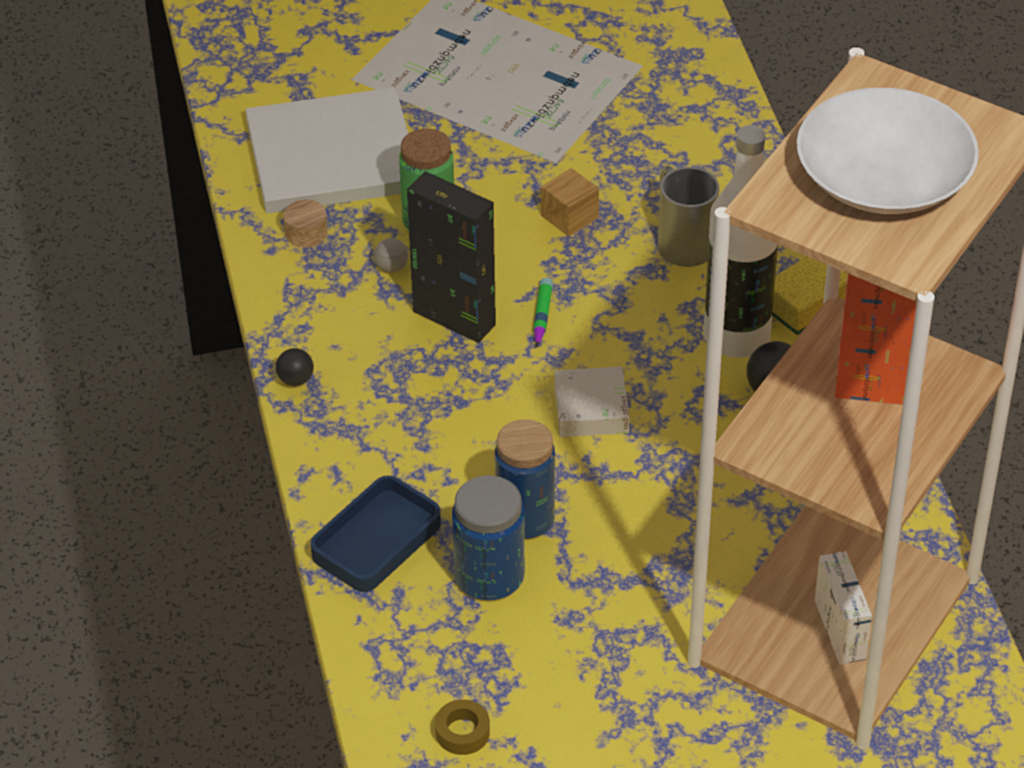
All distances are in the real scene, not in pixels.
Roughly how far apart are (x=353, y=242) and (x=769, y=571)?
0.683m

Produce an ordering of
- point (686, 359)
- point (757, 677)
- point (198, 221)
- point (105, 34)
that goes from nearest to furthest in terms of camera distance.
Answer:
1. point (757, 677)
2. point (686, 359)
3. point (198, 221)
4. point (105, 34)

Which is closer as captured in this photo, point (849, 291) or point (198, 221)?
point (849, 291)

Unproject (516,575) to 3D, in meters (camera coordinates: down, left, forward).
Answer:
(0.198, -0.005, 2.872)

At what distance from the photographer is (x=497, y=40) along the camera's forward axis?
3506 mm

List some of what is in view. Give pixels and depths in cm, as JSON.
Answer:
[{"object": "bowl", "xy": [887, 150], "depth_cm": 241.8}, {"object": "ball", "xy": [294, 367], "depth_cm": 306.9}]

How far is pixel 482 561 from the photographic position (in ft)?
9.302

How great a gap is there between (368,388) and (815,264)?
1.741ft

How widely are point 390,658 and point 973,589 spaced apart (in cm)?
61.1

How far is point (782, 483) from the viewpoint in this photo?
8.436 ft

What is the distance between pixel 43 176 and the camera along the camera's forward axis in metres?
4.688

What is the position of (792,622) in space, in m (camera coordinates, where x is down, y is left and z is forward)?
(0.245, -0.288, 2.852)

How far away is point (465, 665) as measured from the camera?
2830mm

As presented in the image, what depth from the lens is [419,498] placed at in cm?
296.1

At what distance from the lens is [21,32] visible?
16.233 ft

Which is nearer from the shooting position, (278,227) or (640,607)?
(640,607)

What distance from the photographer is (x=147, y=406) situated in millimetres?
4324

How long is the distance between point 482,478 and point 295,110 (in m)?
0.734
